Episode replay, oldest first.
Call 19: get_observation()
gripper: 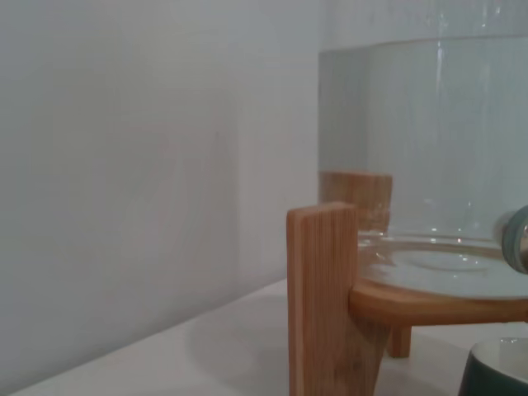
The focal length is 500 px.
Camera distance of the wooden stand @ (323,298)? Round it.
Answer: Close to 24 cm.
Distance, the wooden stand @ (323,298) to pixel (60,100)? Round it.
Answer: They're about 23 cm apart.
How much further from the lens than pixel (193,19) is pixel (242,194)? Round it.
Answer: 7 cm, approximately.
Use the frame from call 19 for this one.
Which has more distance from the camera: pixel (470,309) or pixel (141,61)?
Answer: Farther: pixel (141,61)
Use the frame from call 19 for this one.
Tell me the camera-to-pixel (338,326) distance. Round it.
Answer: Approximately 24 cm.
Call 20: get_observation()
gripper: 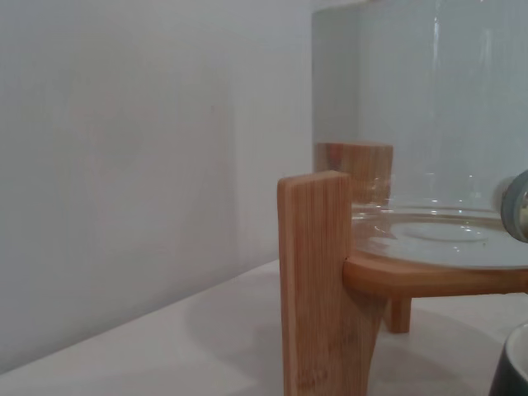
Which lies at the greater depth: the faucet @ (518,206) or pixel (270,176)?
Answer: Pixel (270,176) is deeper.
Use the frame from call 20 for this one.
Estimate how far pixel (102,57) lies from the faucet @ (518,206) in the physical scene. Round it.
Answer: roughly 29 cm
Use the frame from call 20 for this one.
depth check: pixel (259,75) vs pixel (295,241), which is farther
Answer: Pixel (259,75) is the more distant one.
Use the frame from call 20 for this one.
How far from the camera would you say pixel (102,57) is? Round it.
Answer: 36 cm or so.
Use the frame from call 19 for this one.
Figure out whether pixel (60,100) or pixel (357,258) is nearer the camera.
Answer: Pretty sure it's pixel (357,258).
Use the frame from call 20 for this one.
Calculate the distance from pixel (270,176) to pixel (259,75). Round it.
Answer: My estimate is 10 cm.
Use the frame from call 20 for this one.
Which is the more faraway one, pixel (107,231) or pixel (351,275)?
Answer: Pixel (107,231) is farther.
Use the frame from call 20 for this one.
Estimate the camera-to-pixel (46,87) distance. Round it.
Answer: It's roughly 34 cm from the lens.
